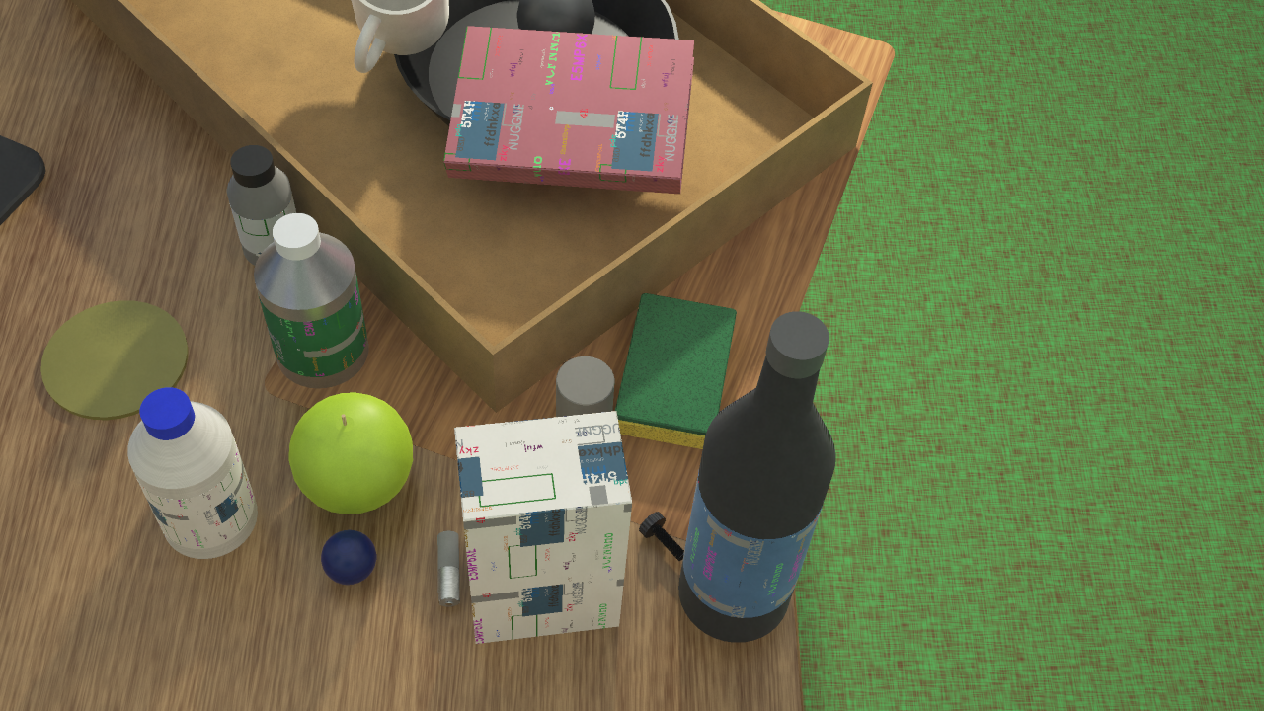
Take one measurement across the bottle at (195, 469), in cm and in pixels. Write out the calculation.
Real span ≈ 6.2 cm
Edge pixels: (144, 493), (238, 450)
Apparent span = √((238 − 144)² + (493 − 450)²) = 103 px
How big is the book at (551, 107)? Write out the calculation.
Real span ≈ 18.2 cm
Edge pixels: (455, 100), (687, 117)
Apparent span = √((687 − 455)² + (117 − 100)²) = 233 px
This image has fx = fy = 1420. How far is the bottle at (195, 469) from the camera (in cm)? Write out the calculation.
Distance = focal length × real span / apparent span = 1420 × 6.2 / 103 = 85.5 cm
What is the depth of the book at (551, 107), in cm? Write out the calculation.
Distance = focal length × real span / apparent span = 1420 × 18.2 / 233 = 110.9 cm
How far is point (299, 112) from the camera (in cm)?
118.8
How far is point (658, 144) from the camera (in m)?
1.09
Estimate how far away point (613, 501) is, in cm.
80.1
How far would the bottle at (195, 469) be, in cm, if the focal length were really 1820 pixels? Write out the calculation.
Distance = focal length × real span / apparent span = 1820 × 6.2 / 103 = 109.6 cm
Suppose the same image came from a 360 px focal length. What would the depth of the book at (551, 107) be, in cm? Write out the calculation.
Distance = focal length × real span / apparent span = 360 × 18.2 / 233 = 28.1 cm
